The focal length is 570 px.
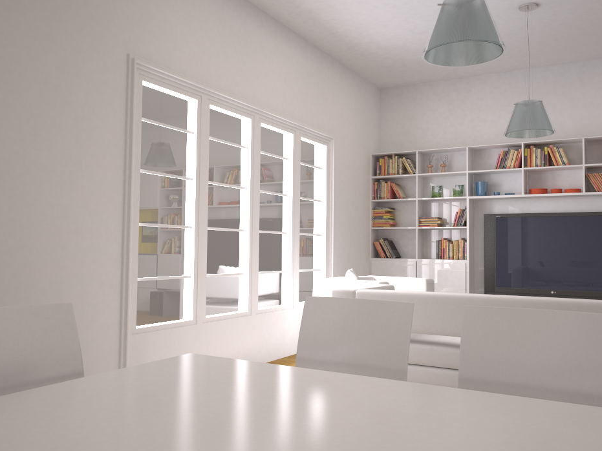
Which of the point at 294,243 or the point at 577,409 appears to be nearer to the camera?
the point at 577,409

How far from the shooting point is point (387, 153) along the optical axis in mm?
7958

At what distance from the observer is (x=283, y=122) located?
5995 millimetres

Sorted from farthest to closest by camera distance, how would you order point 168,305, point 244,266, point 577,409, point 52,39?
point 244,266 > point 168,305 > point 52,39 > point 577,409

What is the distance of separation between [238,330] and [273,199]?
1.41 m

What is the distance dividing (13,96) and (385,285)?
9.46ft

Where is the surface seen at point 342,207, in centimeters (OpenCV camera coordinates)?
(52, -23, 725)

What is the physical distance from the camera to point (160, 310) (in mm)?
4460

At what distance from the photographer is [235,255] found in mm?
5337

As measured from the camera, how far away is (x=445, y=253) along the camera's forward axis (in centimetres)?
755

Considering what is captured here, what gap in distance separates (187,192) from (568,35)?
4544 mm

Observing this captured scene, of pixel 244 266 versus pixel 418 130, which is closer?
pixel 244 266

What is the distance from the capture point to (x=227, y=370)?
1896 mm

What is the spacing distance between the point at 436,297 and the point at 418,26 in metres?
3.54

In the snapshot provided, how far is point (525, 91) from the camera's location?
745 cm

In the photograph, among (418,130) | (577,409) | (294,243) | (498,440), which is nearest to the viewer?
(498,440)

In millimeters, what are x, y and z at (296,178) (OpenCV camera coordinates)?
(-50, -518, 6240)

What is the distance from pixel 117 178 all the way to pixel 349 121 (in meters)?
4.07

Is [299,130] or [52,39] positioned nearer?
[52,39]

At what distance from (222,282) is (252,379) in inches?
135

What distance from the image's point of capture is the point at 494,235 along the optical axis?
7.41 meters

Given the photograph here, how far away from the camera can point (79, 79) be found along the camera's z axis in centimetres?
375

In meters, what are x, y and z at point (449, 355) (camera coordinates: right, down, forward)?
(0.93, 0.81, 3.62)
